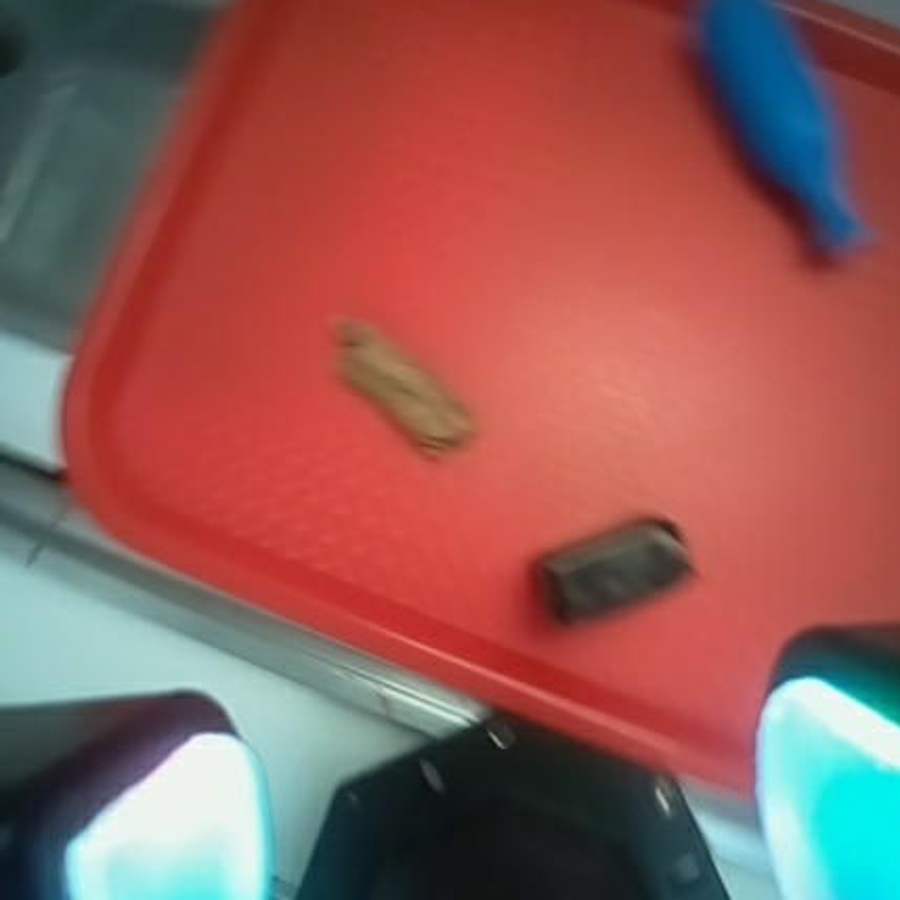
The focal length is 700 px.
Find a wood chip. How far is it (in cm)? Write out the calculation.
Location: (403, 387)
Endpoints: (336, 331), (463, 444)
Size in the image = √((463 - 336)² + (444 - 331)²) = 170 px
Actual size ≈ 6.4 cm
Distance from the camera = focal length · actual size / size in the image = 700 · 6.4 / 170 = 26.4 cm
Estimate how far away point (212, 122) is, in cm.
26.1
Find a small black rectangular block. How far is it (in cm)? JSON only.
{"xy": [613, 569], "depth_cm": 22.4}
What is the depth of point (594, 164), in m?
0.27
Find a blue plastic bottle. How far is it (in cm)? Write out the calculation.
Location: (775, 114)
Endpoints: (743, 137), (823, 97)
Size in the image = √((823 - 743)² + (137 - 97)²) = 89 px
Actual size ≈ 3.4 cm
Distance from the camera = focal length · actual size / size in the image = 700 · 3.4 / 89 = 26.7 cm
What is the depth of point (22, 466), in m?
0.26
